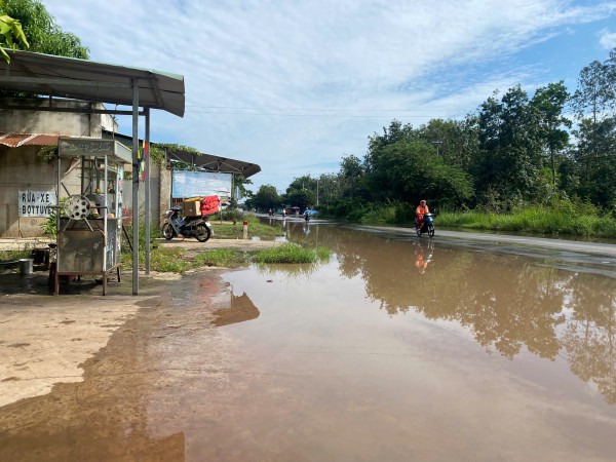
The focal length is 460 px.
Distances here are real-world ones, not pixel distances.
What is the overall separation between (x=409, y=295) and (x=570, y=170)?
116 feet

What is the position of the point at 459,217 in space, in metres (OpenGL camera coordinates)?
(10.38, 0.95, -31.30)

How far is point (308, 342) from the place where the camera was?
4.71 m

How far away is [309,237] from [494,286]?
568 inches

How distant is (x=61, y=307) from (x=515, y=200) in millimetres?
30097

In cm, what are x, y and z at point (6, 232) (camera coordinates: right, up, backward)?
(-893, -5, -1354)

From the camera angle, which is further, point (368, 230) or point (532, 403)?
point (368, 230)

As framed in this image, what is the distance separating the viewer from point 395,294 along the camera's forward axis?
7.42m

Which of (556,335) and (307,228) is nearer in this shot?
(556,335)

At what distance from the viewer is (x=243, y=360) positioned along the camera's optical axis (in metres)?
4.10

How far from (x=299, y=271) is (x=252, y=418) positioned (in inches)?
269

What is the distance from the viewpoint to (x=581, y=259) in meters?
11.6

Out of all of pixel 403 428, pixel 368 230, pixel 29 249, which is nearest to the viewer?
pixel 403 428

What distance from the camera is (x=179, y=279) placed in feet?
27.6

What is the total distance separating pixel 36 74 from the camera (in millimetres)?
7355

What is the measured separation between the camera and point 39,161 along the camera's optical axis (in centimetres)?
1375

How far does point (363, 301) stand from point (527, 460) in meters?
4.32

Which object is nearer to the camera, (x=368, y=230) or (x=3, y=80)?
(x=3, y=80)

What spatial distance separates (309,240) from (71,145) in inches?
542

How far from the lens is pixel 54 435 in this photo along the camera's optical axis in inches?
109

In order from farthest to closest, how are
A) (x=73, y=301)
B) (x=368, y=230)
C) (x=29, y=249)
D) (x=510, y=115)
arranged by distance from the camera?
(x=510, y=115)
(x=368, y=230)
(x=29, y=249)
(x=73, y=301)

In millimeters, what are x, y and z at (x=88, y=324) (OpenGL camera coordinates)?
(-2443, -1047, -5090)

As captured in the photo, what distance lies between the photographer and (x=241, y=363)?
4.02 metres
